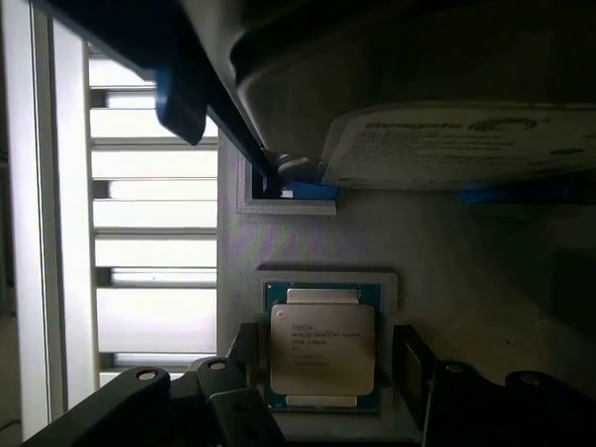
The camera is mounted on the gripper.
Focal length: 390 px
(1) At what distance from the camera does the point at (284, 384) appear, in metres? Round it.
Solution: 0.16 metres.
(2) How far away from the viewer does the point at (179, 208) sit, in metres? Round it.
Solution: 0.17 metres.
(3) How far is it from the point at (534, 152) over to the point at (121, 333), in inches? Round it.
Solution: 7 inches.
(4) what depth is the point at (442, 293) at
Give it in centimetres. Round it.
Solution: 17 centimetres.
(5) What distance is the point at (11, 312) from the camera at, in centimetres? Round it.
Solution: 97 centimetres.
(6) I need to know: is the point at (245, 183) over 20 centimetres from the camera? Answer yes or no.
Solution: No.
